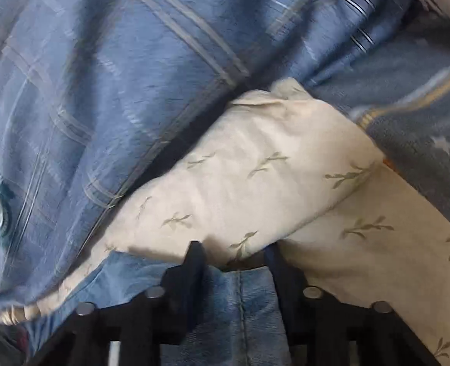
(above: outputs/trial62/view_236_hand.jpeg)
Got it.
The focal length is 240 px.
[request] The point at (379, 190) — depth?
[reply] Around 10.5 cm
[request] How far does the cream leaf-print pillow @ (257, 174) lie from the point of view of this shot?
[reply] Around 13.4 cm
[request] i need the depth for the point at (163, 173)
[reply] Around 19.7 cm
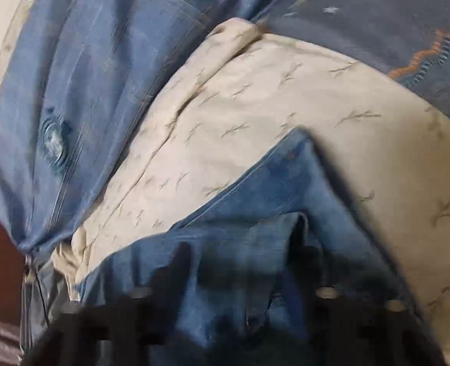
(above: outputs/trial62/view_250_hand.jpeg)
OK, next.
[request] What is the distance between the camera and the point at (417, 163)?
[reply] Around 9.4 cm
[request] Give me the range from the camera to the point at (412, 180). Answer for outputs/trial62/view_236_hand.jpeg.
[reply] Around 9.7 cm
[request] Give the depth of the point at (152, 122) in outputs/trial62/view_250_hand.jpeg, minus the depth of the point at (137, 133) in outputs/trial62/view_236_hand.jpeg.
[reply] 17.4 cm
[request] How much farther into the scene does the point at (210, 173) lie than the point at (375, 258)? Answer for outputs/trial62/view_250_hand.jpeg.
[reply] Around 10.7 cm
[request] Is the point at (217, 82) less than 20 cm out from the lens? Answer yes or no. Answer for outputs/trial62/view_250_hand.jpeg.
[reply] No
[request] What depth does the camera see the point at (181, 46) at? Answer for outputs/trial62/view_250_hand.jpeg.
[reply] Around 31.3 cm
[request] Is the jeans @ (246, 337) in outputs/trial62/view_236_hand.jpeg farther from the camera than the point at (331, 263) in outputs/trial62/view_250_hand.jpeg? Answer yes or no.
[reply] No
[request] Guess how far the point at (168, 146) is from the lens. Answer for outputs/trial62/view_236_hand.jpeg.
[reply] Around 18.6 cm
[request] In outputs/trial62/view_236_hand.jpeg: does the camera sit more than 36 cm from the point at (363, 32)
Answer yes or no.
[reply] No
